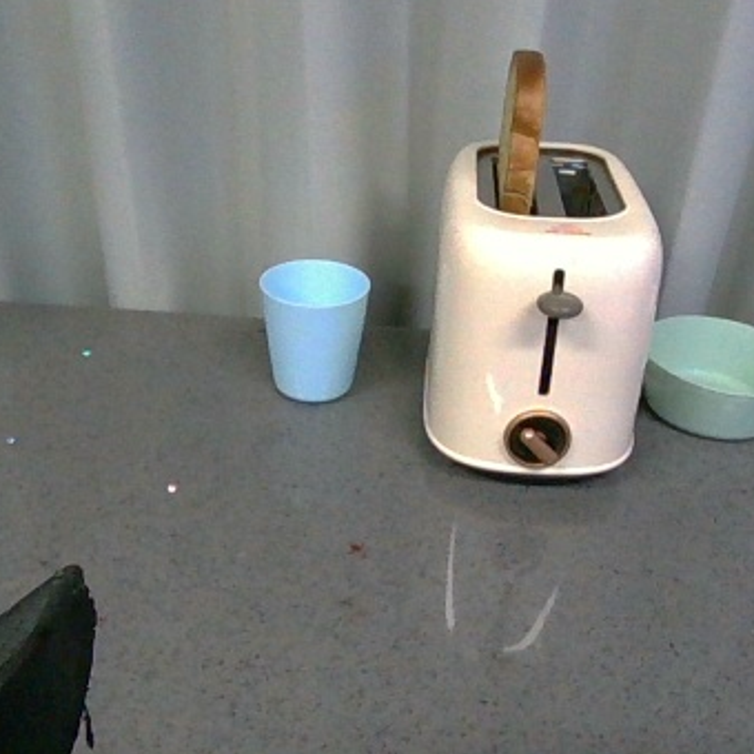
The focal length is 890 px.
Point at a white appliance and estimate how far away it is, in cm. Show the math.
Position in the image: (544, 291)
Edge pixels: (435, 299), (654, 321)
Apparent size = sqrt((654 - 435)^2 + (321 - 299)^2) = 220 px
Real size ≈ 12.7 cm
Distance = focal length * real size / apparent size = 890 * 12.7 / 220 = 51.4 cm
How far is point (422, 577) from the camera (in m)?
0.49
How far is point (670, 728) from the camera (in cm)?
40.6
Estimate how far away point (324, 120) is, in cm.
65.7
